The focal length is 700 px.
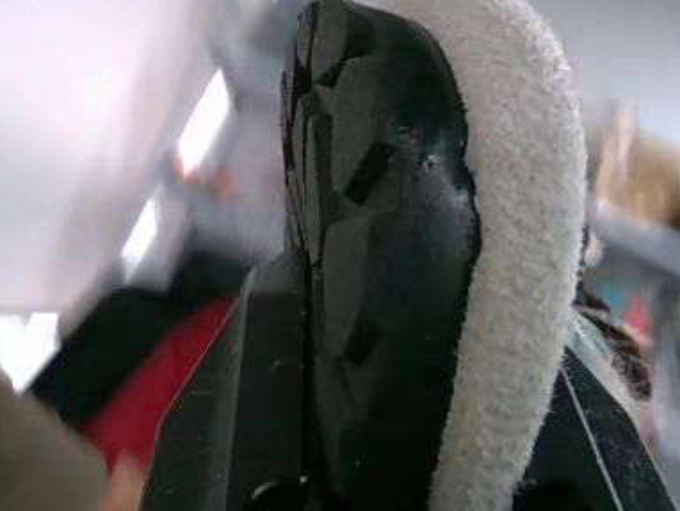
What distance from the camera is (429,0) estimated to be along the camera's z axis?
0.072m

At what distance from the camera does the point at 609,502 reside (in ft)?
0.195

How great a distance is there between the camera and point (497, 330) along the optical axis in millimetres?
58

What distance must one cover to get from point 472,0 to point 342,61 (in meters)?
0.015

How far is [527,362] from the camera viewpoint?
5.8cm

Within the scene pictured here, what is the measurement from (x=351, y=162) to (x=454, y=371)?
0.022 m

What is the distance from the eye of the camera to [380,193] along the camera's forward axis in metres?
0.064

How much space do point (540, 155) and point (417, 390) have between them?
0.022m

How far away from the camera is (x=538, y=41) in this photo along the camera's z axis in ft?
0.207

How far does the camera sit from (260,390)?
0.066 metres

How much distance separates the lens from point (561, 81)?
0.062 m

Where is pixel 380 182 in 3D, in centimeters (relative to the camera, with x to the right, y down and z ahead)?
(0.4, -0.7, 6.4)

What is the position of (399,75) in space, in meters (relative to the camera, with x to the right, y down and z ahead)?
(0.005, -0.017, 0.064)

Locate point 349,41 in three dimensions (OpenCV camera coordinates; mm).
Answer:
(1, -23, 74)

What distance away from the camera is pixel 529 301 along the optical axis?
0.188 feet

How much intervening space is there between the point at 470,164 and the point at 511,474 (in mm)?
26

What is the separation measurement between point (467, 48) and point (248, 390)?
38 mm
